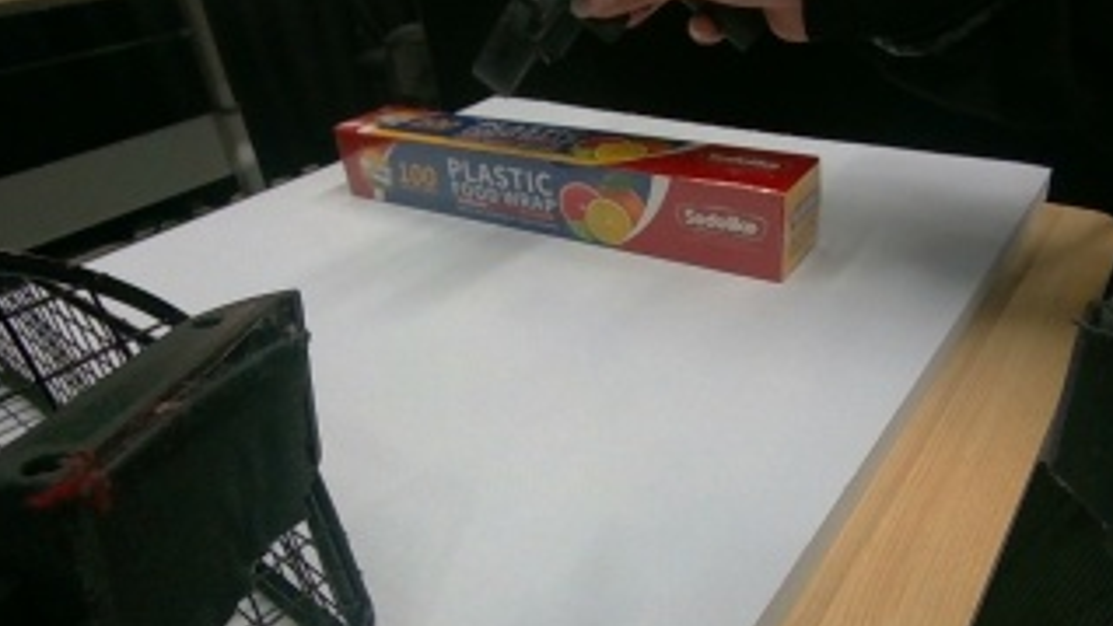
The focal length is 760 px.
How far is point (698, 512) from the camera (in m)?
0.264
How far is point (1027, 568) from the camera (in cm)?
25.3
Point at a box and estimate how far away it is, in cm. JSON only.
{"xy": [579, 194], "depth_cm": 44.3}
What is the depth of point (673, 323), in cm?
37.3
